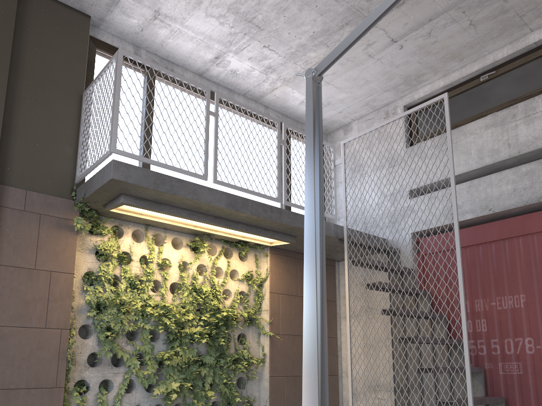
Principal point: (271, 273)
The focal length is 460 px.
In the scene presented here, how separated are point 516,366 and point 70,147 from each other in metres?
4.92

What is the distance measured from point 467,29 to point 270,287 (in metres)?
3.55

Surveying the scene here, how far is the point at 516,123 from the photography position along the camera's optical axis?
494cm

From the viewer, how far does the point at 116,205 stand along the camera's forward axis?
4.12 metres

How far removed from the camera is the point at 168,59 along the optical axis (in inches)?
212

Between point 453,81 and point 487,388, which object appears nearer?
point 487,388

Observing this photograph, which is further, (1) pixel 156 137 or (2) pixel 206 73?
(2) pixel 206 73

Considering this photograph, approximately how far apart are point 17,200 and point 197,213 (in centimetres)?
155

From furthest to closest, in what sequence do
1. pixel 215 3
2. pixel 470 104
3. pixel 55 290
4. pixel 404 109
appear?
1. pixel 404 109
2. pixel 470 104
3. pixel 215 3
4. pixel 55 290

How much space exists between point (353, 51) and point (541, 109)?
207 cm

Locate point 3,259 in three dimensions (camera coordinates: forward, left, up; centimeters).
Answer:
(386, 223, 11)

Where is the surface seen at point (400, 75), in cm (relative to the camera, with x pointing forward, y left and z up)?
(568, -158, 242)

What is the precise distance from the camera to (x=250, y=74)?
18.6ft

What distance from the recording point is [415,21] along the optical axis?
4.80 m

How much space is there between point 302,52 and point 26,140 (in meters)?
3.08

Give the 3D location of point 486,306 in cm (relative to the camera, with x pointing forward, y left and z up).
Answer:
(506, -235, -37)

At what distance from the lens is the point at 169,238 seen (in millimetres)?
5068

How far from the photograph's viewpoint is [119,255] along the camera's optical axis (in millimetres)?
4653

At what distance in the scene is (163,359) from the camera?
4621 millimetres

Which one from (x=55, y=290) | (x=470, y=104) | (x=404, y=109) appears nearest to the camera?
(x=55, y=290)

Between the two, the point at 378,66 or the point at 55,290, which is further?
the point at 378,66

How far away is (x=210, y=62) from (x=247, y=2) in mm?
1041

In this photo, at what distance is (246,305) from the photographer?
18.3 feet
